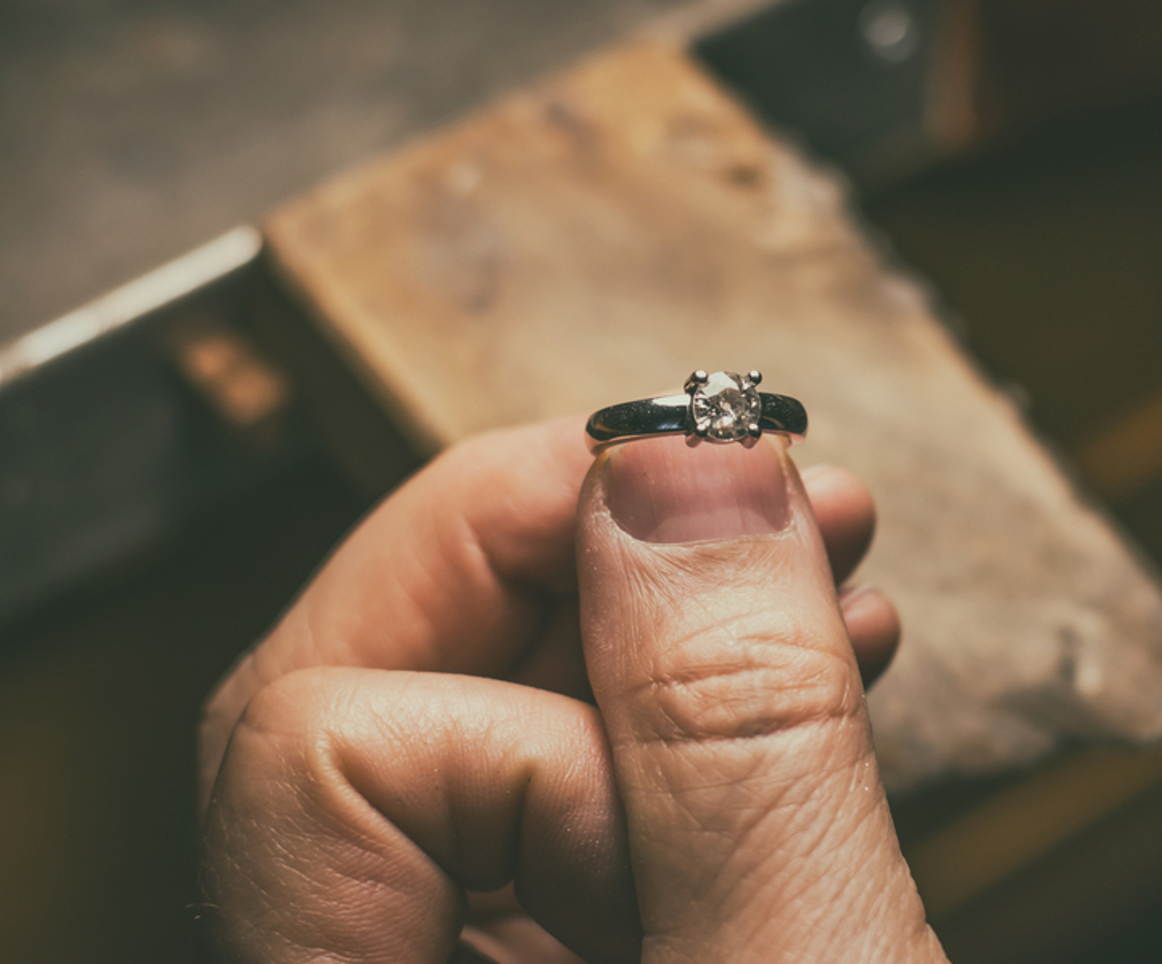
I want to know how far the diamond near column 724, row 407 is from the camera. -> about 12 centimetres
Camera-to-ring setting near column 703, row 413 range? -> about 12 centimetres
